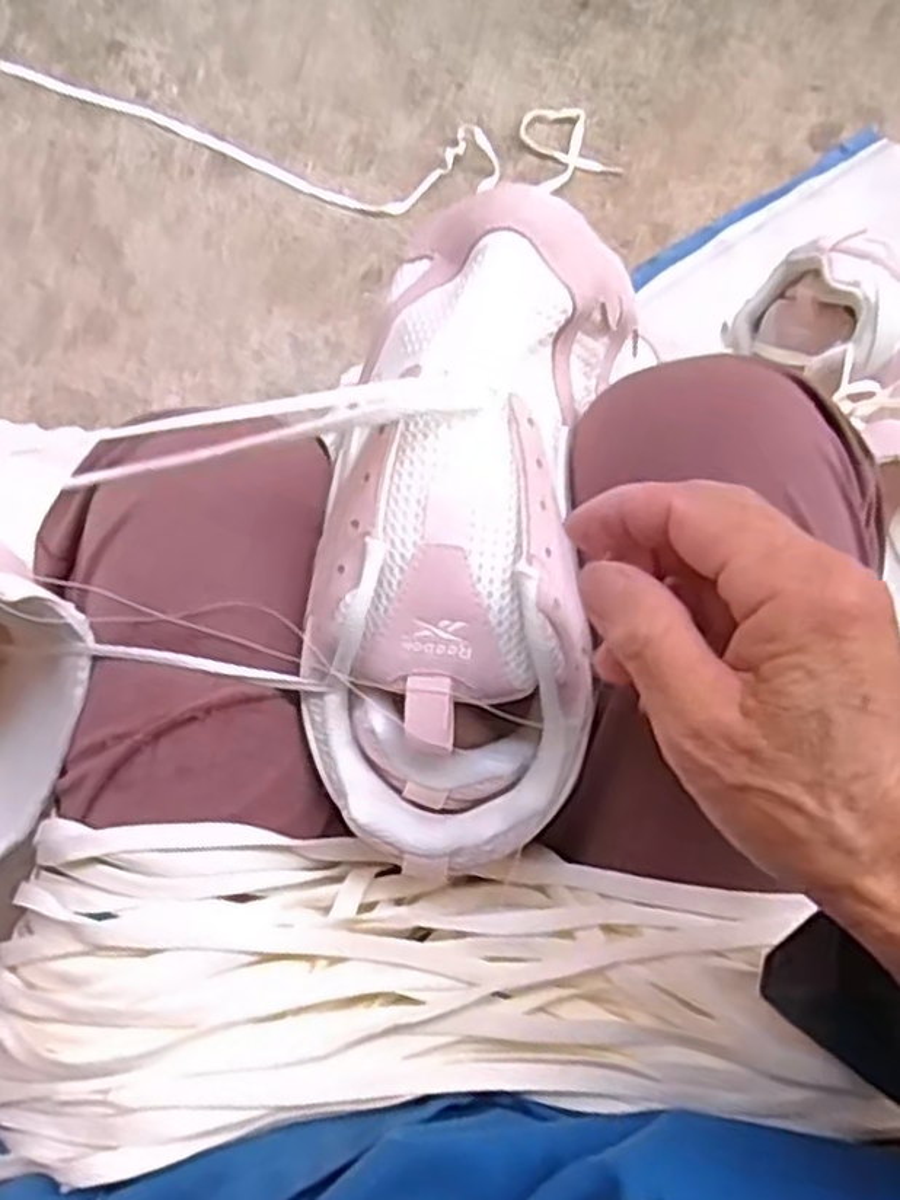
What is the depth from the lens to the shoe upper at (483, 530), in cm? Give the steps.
Edges: (510, 183), (421, 868)
Physical size across the view: about 25.0 cm
Size in the image = sqrt((510 - 421)^2 + (868 - 183)^2) = 691 px
Focal length: about 960 px
Distance = focal length * physical size / size in the image = 960 * 25.0 / 691 = 34.7 cm
